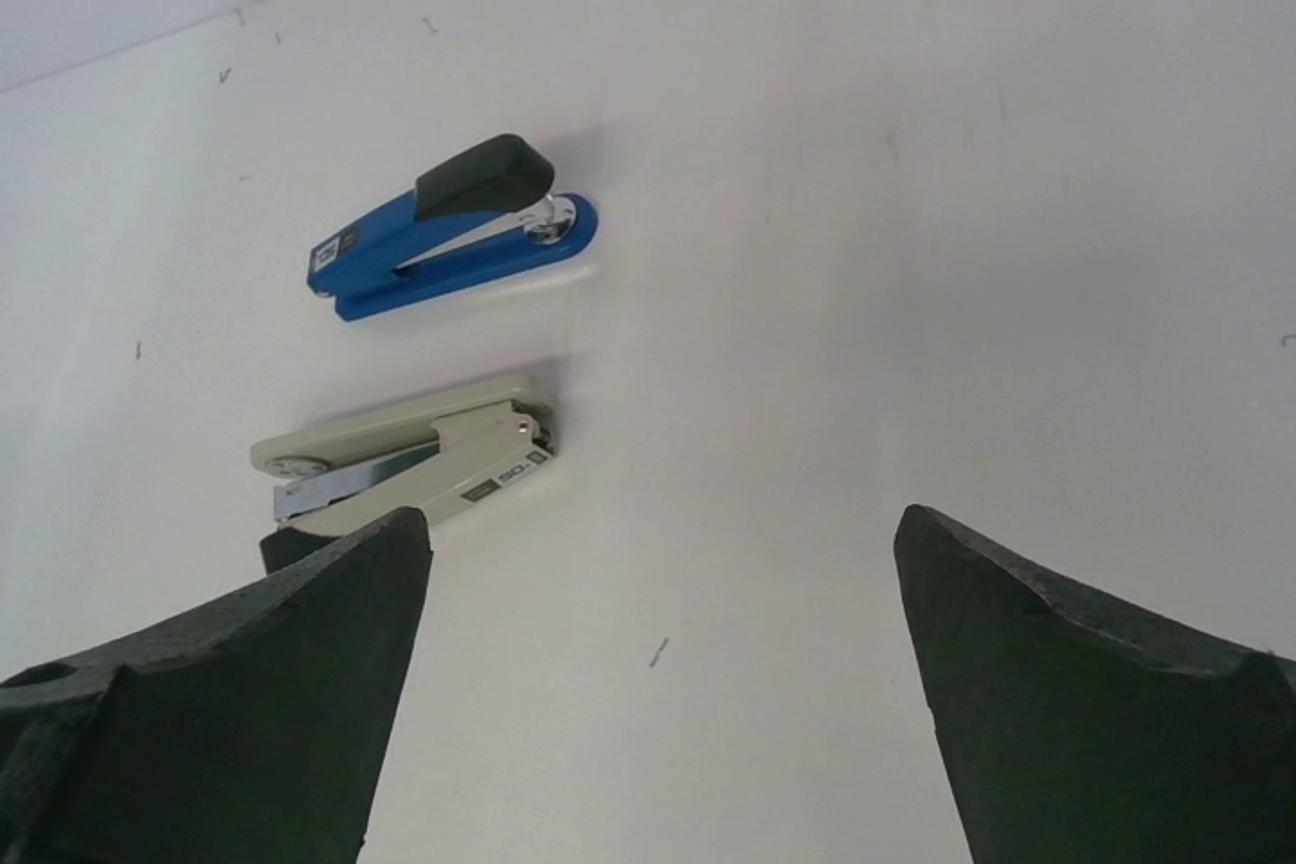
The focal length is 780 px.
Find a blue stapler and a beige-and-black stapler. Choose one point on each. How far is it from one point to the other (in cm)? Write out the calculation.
Blue stapler: pixel (481, 224), depth ≈ 36.4 cm
Beige-and-black stapler: pixel (438, 449), depth ≈ 34.5 cm
Difference across the image ≈ 10.7 cm
Depth difference = 36.4 − 34.5 = 1.9 cm
Total distance = √(difference across the image² + depth difference²) = √(10.7² + 1.9²) = 10.9 cm
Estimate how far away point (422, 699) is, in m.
0.323
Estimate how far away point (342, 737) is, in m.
0.108
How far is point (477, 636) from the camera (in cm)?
32.5
